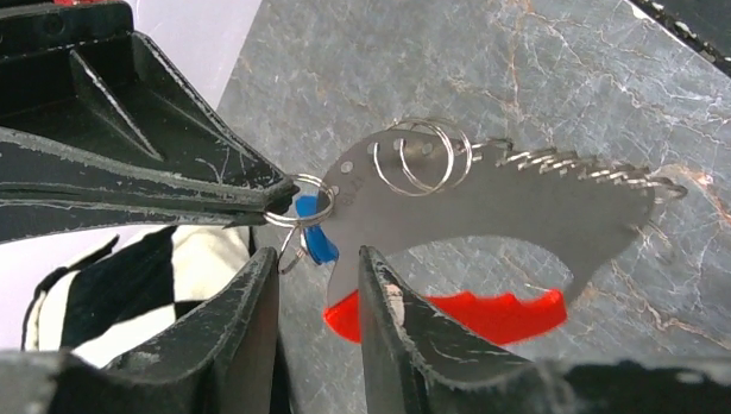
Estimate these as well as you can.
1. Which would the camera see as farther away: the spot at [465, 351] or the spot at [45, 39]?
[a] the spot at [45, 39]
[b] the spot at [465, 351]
a
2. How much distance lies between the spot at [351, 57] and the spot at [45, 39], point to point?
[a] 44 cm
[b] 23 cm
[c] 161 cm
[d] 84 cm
a
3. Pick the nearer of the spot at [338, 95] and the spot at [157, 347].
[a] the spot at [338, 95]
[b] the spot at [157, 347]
b
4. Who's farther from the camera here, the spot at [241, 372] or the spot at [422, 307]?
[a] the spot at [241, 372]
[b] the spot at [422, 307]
b
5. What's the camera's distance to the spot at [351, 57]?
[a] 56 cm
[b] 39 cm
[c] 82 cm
a
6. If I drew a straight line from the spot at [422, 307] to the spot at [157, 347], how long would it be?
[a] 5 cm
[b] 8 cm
a
